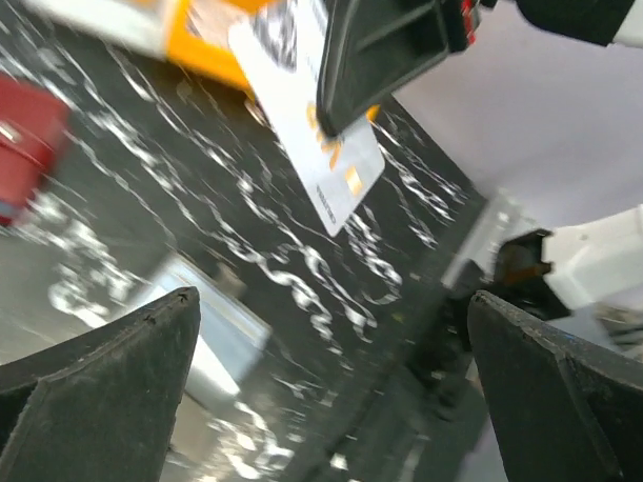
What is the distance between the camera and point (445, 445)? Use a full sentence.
The camera sees point (445, 445) at a depth of 44.6 centimeters.

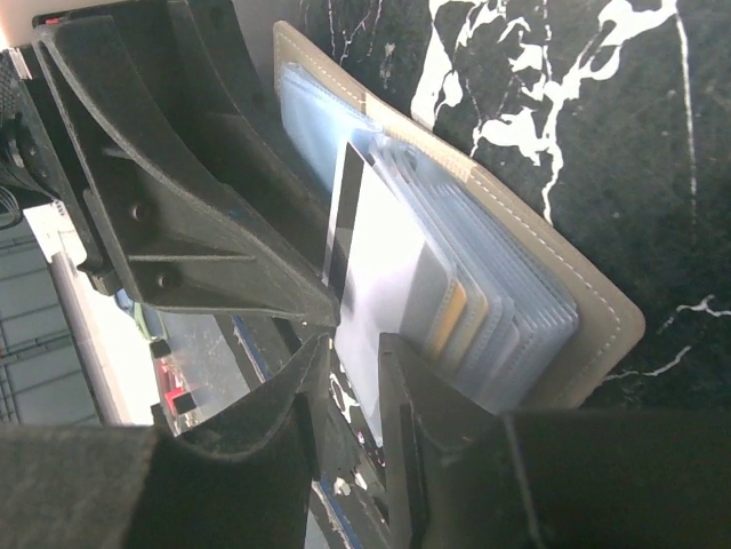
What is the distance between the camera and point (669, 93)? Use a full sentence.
The camera sees point (669, 93) at a depth of 9.0 centimeters.

